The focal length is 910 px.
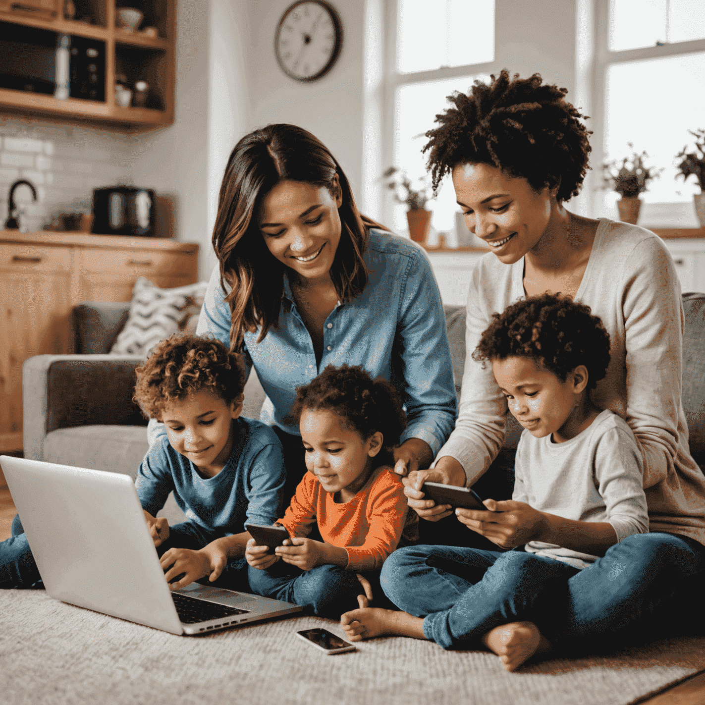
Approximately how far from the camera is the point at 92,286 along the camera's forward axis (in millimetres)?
4214

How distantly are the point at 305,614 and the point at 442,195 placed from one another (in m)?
2.94

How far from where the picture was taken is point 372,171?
175 inches

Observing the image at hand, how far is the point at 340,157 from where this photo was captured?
14.7ft

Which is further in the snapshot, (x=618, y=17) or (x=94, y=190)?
(x=94, y=190)

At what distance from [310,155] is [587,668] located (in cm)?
102

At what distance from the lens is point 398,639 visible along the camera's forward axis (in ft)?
5.12

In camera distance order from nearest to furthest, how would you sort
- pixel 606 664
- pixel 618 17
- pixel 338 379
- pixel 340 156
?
pixel 606 664
pixel 338 379
pixel 618 17
pixel 340 156

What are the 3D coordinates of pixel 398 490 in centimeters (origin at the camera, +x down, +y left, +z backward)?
(25, -8, -168)

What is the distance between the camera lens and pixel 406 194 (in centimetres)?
431

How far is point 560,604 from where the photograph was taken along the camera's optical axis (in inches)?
57.0

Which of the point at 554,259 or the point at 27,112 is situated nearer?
the point at 554,259

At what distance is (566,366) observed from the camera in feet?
4.95

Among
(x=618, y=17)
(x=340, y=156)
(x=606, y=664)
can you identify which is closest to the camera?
(x=606, y=664)

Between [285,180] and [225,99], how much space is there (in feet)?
10.4

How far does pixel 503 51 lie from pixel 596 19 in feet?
1.31

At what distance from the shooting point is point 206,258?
465cm

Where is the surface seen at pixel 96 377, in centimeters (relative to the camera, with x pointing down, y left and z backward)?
(8, 77, -273)

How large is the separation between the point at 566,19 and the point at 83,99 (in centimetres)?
234

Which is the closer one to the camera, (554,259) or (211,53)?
(554,259)

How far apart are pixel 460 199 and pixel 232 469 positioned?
695mm

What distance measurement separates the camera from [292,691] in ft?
4.29

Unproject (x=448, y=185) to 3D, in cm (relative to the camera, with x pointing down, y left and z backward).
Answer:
(-80, -46, -439)
